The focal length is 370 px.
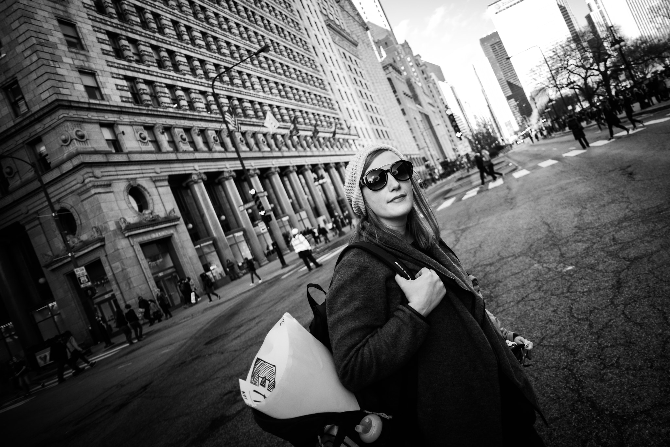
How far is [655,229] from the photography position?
16.0 feet

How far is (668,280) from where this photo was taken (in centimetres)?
357

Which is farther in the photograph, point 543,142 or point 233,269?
point 543,142

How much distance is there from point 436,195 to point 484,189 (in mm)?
8573

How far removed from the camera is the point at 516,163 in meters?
24.8

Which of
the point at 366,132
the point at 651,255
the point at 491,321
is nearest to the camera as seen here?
the point at 491,321

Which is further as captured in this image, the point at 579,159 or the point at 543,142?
the point at 543,142

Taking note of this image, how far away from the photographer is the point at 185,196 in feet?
102

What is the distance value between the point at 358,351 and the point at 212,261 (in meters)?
29.4

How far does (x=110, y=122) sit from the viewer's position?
81.1 feet

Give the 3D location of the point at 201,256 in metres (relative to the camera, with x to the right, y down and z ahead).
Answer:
(-10.29, 2.58, 28.80)

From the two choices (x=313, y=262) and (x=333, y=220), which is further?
(x=333, y=220)

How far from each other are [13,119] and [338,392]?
31.4m

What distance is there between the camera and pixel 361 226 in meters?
2.00

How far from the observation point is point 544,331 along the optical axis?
11.5 feet

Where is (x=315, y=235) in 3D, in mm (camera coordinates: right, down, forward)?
(-1623, 1037, 31109)

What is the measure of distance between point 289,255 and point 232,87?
1918 cm

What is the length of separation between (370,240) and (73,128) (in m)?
27.0

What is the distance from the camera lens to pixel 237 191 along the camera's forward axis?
34.4m

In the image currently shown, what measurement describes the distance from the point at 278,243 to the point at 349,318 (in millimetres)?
37221

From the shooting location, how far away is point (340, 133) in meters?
62.6

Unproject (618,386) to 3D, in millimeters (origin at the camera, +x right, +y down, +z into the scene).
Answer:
(1916, 1103, 2521)

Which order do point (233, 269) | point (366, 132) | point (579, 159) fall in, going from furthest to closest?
point (366, 132) > point (233, 269) > point (579, 159)
